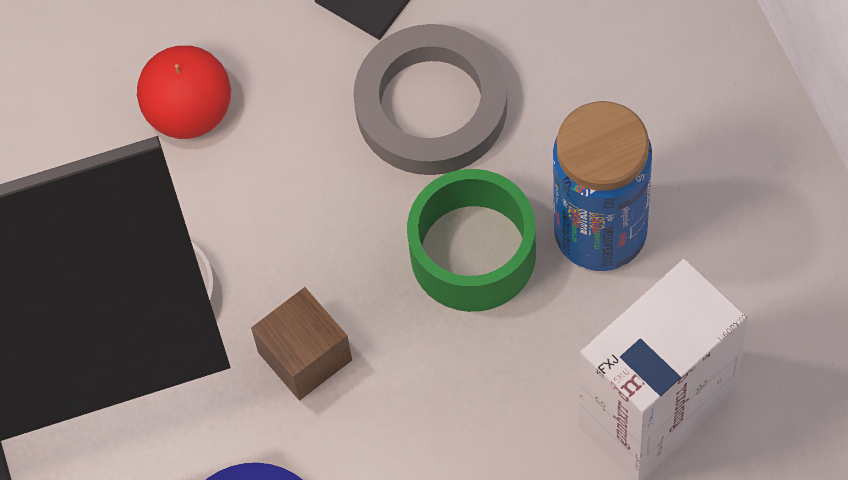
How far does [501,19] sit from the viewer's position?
210.0 cm

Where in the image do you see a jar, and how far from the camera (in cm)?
[601, 185], 187.8 cm

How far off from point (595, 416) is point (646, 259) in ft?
0.513

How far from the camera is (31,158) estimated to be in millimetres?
2073

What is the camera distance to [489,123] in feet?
6.690

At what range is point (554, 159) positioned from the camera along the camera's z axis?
190.4 cm

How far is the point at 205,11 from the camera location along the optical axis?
2.116 metres

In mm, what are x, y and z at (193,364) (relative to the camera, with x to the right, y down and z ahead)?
(-155, 83, 1856)

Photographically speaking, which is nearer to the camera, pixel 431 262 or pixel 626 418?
pixel 626 418

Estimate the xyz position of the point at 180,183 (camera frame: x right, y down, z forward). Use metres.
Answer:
(-0.181, -0.042, 2.058)

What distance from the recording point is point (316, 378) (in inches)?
77.70

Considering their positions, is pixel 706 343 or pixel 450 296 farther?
pixel 450 296

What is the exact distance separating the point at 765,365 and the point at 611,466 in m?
0.134

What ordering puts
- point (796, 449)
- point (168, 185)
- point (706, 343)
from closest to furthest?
point (168, 185)
point (706, 343)
point (796, 449)

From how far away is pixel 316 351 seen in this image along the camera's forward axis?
1.947 metres

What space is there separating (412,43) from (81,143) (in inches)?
10.21

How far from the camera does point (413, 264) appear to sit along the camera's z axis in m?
1.999

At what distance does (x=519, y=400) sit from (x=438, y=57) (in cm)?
27.9
